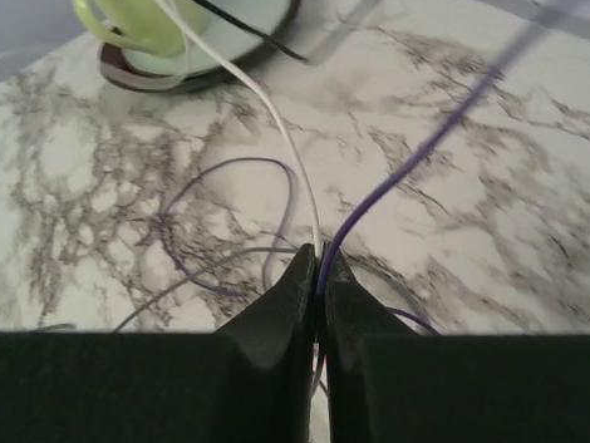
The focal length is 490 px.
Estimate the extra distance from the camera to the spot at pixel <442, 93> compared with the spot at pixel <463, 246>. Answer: 7.5cm
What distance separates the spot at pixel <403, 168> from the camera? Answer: 31.1cm
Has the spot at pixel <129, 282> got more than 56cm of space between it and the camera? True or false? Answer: false
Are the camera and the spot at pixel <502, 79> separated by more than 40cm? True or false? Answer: false
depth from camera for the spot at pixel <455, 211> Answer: 28.2cm
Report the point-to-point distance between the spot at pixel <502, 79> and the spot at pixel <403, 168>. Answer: 10.3cm
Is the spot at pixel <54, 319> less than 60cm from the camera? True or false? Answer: true
